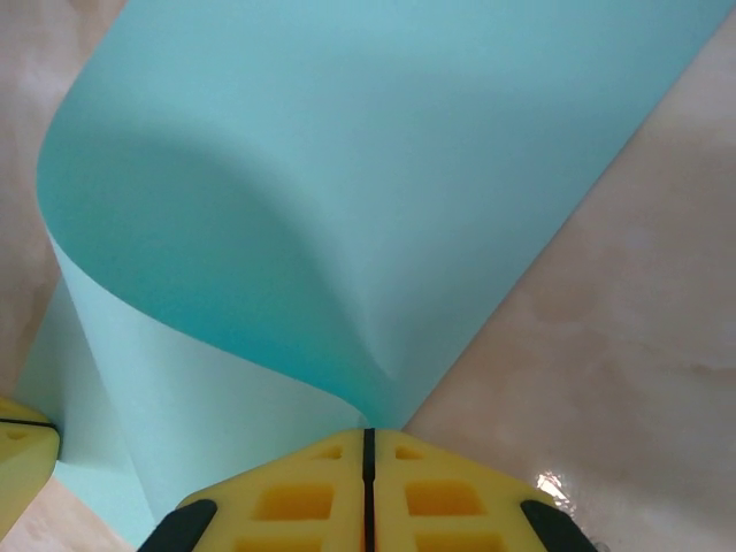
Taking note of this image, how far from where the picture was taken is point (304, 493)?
71 mm

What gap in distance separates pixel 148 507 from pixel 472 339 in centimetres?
10.3

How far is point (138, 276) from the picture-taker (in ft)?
0.362

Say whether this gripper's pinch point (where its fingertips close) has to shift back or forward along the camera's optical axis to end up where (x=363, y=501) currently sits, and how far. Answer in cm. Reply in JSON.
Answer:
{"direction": "back", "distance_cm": 2.9}

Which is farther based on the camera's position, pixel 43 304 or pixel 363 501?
pixel 43 304

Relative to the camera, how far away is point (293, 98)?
0.310ft

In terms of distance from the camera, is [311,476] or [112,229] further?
[112,229]

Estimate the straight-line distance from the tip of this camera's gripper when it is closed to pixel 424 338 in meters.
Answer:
0.026

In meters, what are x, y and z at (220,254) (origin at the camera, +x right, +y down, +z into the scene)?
(-0.034, -0.006, 0.105)

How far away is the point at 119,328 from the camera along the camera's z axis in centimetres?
11.1

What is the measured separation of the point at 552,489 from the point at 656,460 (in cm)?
2.1

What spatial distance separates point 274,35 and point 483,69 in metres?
0.044

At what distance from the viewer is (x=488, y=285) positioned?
0.091 m

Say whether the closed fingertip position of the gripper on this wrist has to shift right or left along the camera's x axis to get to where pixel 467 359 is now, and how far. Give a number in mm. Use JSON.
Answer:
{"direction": "right", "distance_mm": 20}

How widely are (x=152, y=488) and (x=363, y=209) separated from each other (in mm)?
92

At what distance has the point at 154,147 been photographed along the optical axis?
10.5 cm

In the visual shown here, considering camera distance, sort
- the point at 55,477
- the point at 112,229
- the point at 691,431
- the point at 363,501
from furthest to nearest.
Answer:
the point at 55,477 > the point at 112,229 > the point at 691,431 > the point at 363,501

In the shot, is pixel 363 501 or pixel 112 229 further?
pixel 112 229

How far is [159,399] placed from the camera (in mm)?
110

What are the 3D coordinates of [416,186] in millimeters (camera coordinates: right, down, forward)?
(10, -19, 91)

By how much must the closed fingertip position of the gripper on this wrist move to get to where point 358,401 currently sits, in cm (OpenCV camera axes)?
(-0.3, -0.8, 0.8)

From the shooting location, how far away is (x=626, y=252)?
8.3 centimetres

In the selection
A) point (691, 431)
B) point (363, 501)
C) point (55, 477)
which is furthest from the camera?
point (55, 477)

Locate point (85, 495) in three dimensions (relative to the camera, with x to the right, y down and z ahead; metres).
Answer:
(-0.084, 0.064, 0.134)

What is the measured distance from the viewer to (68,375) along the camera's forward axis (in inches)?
5.01

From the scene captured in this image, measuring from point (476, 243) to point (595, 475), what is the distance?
54 mm

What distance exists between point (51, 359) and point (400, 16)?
0.129 meters
